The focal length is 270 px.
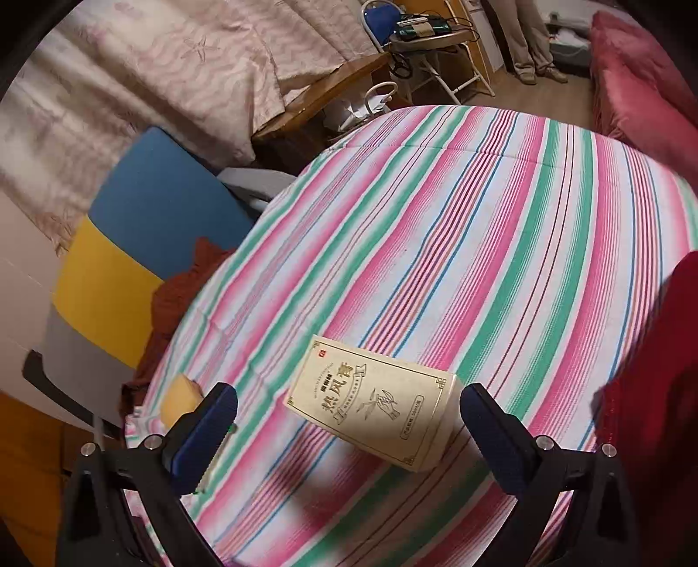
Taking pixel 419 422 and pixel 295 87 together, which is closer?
pixel 419 422

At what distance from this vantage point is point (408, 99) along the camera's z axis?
1079 millimetres

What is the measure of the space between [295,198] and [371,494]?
36.7 cm

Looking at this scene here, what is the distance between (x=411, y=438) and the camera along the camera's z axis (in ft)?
0.365

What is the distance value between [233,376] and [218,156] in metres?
0.803

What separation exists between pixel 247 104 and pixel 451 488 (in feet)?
3.237

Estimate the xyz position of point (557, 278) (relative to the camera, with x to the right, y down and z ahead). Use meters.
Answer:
(0.147, -0.019, 0.146)

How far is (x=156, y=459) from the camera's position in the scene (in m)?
0.053

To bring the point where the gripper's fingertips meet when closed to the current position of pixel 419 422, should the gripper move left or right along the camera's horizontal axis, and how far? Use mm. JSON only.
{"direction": "right", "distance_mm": 32}

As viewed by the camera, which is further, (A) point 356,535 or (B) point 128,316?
(B) point 128,316

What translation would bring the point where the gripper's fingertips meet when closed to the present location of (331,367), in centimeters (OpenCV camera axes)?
(-1.1, -0.1, 2.4)

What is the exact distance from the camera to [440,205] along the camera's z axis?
22.9 centimetres

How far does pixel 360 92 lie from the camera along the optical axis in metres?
0.680

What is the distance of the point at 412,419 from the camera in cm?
11.6

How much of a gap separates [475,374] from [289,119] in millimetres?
731

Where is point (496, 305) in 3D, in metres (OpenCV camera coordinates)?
(0.102, 0.000, 0.165)

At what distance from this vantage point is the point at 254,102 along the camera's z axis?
0.647m

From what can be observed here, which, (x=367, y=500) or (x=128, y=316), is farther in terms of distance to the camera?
(x=128, y=316)

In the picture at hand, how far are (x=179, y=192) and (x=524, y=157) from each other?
88.1cm

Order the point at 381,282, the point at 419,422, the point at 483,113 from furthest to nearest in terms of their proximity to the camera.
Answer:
the point at 483,113, the point at 381,282, the point at 419,422

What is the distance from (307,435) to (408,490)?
0.091 meters

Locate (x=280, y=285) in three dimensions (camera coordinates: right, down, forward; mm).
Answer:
(-75, -23, 294)

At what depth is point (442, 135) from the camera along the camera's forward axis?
277 mm

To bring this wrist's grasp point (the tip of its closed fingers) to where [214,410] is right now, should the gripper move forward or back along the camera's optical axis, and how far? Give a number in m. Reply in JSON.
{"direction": "back", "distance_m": 0.044}

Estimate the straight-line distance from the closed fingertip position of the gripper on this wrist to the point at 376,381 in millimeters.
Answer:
15

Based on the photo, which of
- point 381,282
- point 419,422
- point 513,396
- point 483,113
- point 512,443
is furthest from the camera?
point 483,113

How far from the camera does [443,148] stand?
0.264 m
